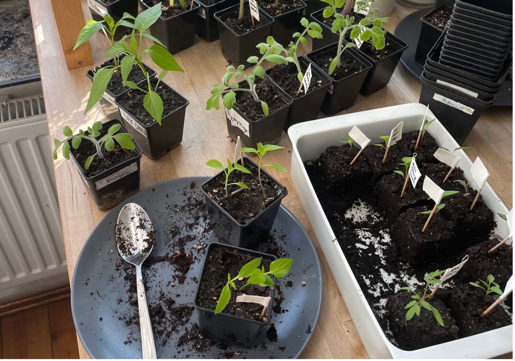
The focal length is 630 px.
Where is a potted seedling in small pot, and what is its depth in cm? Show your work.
Pixel: (297, 79)
Opposite edges: (301, 19), (301, 121)
Apparent span = 121 − 19 = 102 px
Real span ≈ 11.6 cm
Distance from the camera = focal length × real span / apparent span = 630 × 11.6 / 102 = 71.6 cm
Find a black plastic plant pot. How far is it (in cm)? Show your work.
Pixel: (228, 321)
Opposite edges: (230, 343), (232, 247)
Apparent span = √((232 − 230)² + (343 − 247)²) = 96 px
Real span ≈ 8.4 cm
Distance from the camera = focal length × real span / apparent span = 630 × 8.4 / 96 = 55.1 cm
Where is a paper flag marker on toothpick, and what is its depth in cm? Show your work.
Pixel: (434, 195)
Opposite edges: (424, 231), (430, 178)
Apparent span = √((430 − 424)² + (231 − 178)²) = 53 px
Real span ≈ 5.1 cm
Distance from the camera = focal length × real span / apparent span = 630 × 5.1 / 53 = 60.6 cm
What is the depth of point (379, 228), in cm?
68.0
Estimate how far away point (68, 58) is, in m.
0.788
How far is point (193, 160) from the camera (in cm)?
72.3
